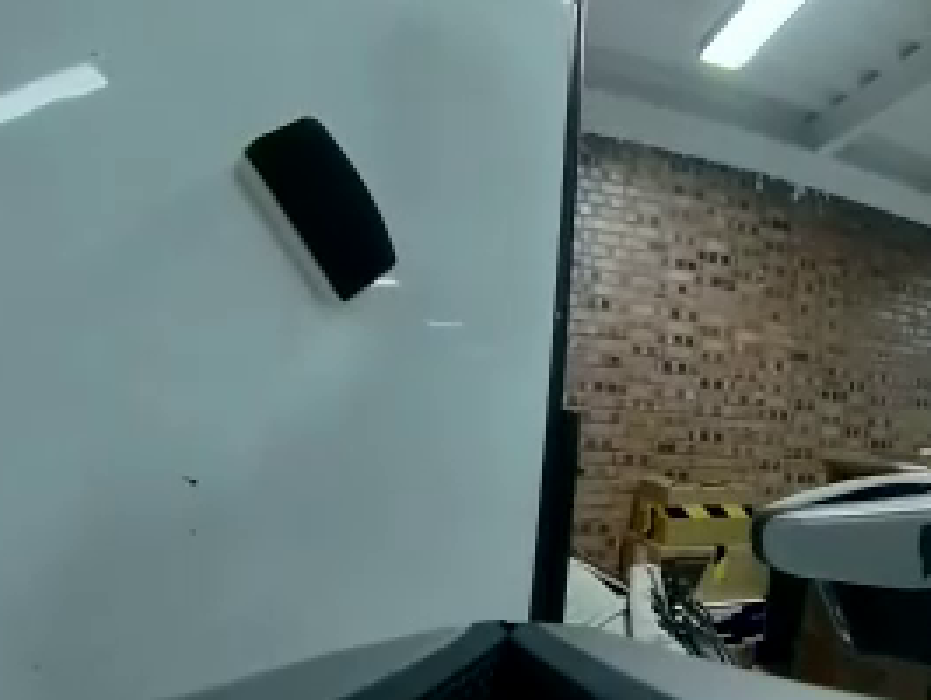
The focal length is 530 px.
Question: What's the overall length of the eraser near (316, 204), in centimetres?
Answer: It's about 11.3 cm long.

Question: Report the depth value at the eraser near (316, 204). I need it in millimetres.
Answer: Looks like 305 mm.

